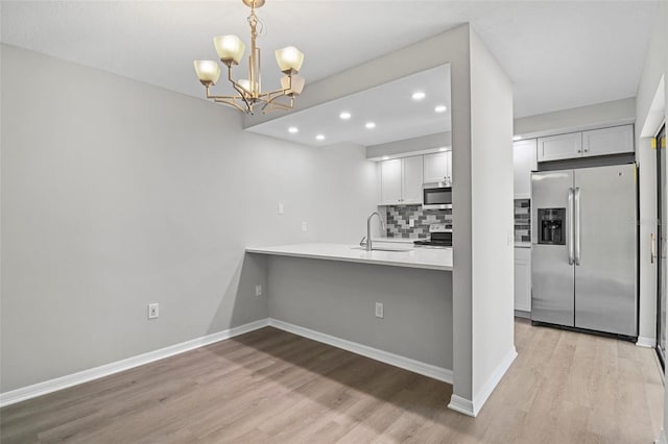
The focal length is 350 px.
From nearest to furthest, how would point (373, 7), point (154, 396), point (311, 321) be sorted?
point (373, 7), point (154, 396), point (311, 321)

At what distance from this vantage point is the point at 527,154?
4.27 m

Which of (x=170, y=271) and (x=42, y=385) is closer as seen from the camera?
(x=42, y=385)

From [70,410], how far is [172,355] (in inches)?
36.3

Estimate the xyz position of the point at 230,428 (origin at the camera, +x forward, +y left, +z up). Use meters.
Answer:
(2.06, 0.61, -1.21)

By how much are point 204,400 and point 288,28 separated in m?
2.50

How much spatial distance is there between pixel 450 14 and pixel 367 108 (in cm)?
114

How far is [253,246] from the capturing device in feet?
12.8

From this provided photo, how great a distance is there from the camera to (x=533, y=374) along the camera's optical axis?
2705 mm

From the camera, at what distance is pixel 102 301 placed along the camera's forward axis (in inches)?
110

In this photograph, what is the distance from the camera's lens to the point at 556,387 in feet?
8.22

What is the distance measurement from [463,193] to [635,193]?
2.44 metres

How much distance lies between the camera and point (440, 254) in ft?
9.47

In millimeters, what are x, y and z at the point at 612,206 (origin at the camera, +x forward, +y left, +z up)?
(3514, -2772, 151)

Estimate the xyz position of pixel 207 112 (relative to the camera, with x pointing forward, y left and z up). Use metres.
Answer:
(3.49, 1.25, 1.09)

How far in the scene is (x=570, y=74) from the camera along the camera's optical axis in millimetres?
2871

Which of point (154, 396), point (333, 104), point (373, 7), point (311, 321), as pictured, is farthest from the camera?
point (311, 321)

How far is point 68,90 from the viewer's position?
8.64 ft

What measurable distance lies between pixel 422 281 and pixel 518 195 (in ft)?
7.77

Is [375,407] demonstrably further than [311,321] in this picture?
No

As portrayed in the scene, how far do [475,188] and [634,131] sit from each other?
2.73 m

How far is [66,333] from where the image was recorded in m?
2.60

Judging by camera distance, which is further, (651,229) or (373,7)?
(651,229)
